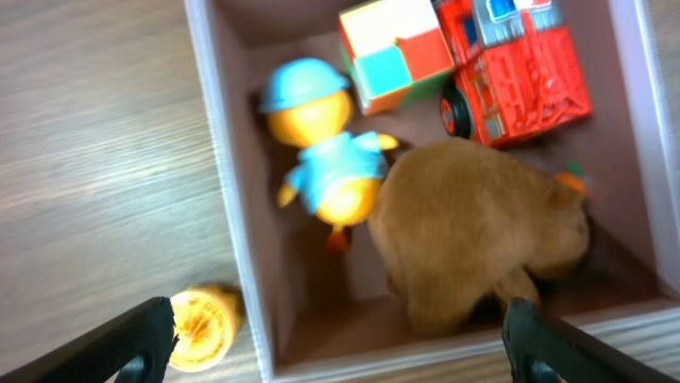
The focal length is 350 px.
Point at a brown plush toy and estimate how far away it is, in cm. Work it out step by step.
Position in the image: (478, 223)
Edge pixels: (381, 256), (579, 193)
Apparent size = sqrt((579 - 381)**2 + (256 - 193)**2) = 208 px
Real size ~ 10.8 cm
Distance = focal length * real size / apparent size = 350 * 10.8 / 208 = 18.2 cm
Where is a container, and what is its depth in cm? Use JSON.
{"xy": [301, 292], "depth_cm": 24.0}
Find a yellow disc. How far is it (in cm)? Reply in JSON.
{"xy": [204, 306], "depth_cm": 21.9}
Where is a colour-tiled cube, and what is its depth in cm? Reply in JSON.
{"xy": [397, 59], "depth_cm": 19.0}
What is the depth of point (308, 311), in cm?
23.8
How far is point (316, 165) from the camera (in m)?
0.20
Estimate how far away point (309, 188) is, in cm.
20.4
